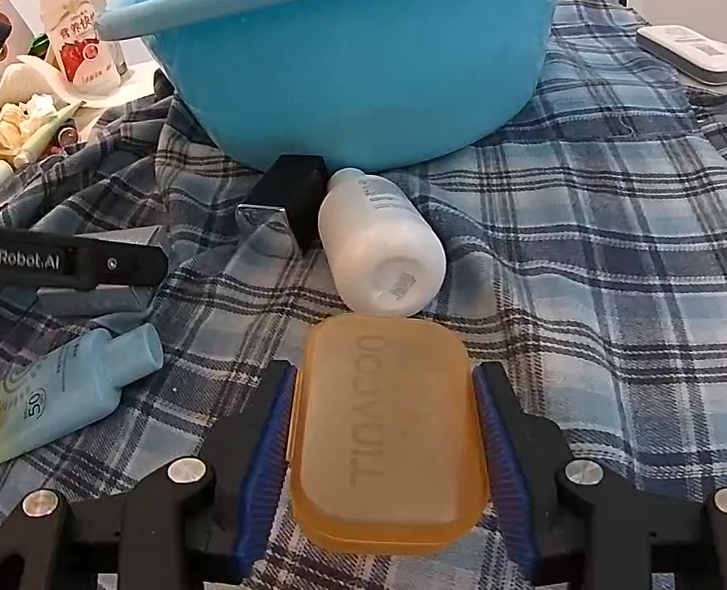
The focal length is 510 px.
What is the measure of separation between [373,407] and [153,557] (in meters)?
0.060

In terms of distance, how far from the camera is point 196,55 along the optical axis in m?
0.196

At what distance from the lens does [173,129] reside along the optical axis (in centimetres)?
30.9

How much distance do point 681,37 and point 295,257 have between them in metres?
0.344

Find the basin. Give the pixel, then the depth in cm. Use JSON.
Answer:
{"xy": [352, 73], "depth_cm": 19.4}

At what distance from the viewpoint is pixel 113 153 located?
0.967 ft

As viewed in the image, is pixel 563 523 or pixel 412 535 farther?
pixel 412 535

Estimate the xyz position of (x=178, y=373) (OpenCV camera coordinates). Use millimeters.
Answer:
(-74, 33, 194)

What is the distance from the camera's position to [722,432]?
0.129m

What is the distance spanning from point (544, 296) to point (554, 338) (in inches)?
0.93

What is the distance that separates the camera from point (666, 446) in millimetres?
133

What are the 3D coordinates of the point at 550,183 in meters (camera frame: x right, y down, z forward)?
(0.088, -0.051, 0.224)

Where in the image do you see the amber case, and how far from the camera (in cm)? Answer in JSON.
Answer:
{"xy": [385, 430], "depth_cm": 10.5}

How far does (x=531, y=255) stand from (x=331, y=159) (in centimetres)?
10.7

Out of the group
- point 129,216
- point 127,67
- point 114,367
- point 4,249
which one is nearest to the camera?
point 4,249

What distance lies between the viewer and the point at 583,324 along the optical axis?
0.162 m

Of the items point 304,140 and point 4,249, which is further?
point 304,140

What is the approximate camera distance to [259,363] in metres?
0.191

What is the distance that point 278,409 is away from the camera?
98 mm
